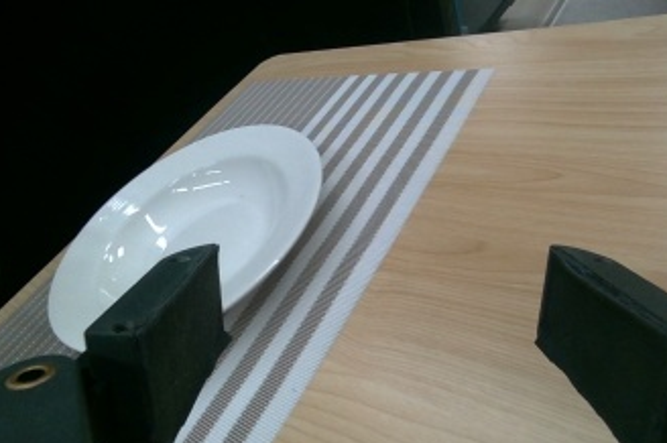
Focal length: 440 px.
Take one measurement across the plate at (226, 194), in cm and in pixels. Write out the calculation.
Actual size ~ 20.3 cm
Edge pixels: (57, 335), (313, 144)
Size in pixels = sqrt((313 - 57)**2 + (335 - 144)**2) = 319 px
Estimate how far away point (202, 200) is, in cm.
36.5
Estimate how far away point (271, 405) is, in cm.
22.5
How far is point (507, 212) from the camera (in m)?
0.256
